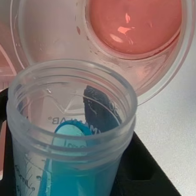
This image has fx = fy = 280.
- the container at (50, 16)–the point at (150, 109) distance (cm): 11.6
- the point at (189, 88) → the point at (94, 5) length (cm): 9.6
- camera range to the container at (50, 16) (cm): 24.2
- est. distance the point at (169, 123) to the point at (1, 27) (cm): 15.4
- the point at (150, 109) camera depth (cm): 24.5
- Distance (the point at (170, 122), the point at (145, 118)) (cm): 1.9
